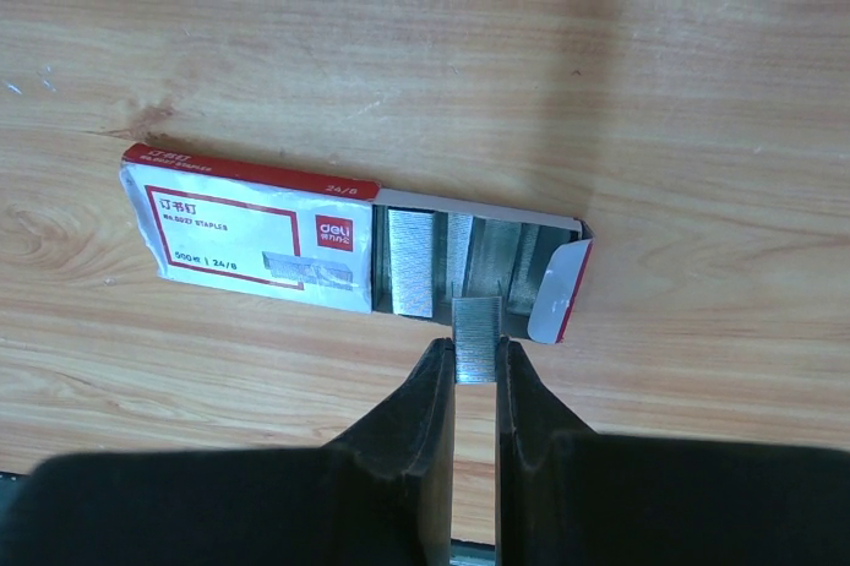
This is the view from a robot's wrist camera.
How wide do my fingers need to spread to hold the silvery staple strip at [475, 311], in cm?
1.2
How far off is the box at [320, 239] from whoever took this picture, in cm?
14.2
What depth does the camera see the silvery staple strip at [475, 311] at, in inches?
5.4
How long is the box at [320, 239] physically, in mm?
124
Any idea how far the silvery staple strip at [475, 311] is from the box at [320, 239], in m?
0.047
